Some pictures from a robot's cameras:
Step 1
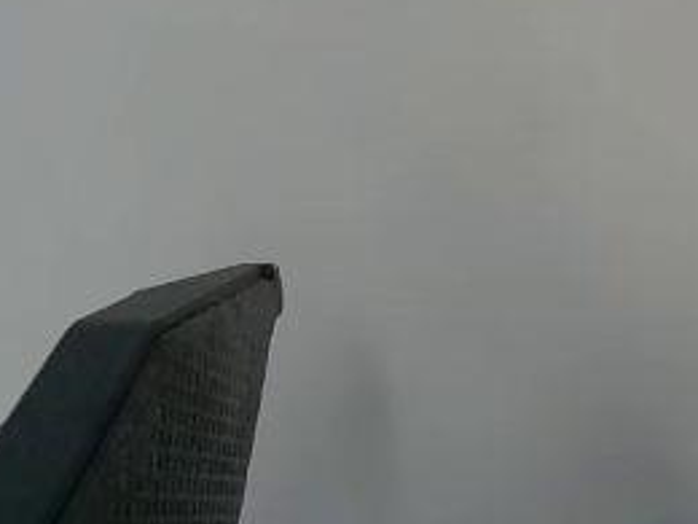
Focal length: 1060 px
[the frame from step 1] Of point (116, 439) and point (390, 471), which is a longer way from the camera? point (390, 471)
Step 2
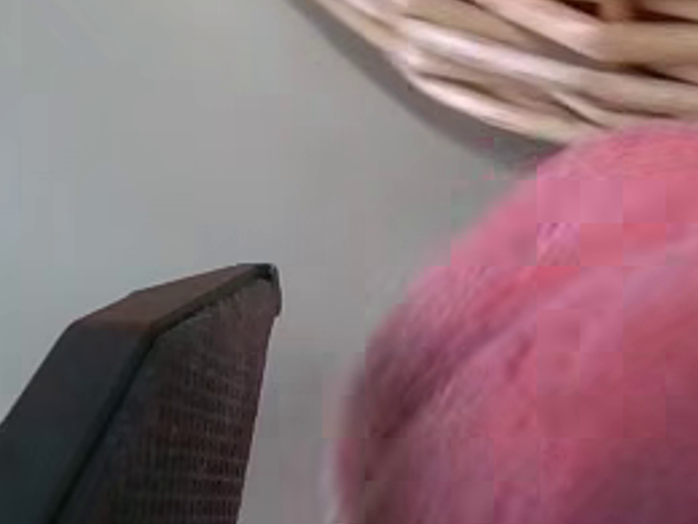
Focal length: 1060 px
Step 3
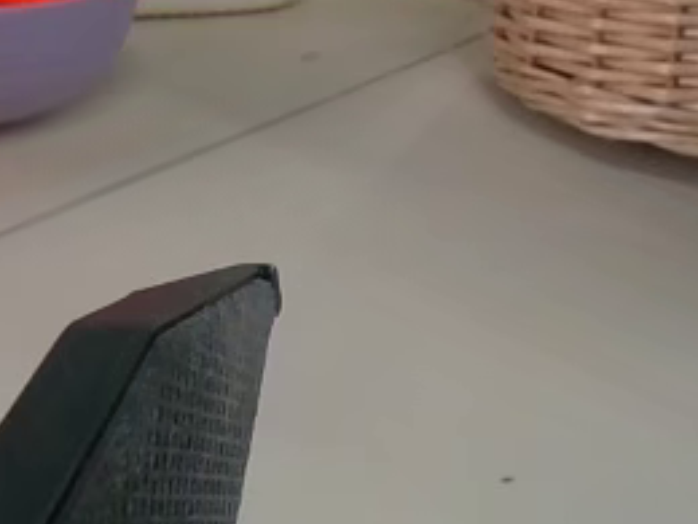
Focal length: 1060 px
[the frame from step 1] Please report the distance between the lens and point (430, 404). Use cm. 13.3
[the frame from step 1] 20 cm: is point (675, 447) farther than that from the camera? No
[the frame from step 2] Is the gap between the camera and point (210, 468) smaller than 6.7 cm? No
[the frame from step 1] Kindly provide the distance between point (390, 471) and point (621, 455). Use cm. 2.8
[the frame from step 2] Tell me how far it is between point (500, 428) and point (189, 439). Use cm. 2.4
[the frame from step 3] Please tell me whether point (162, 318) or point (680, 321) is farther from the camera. point (680, 321)
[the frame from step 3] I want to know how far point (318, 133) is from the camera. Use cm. 41.5
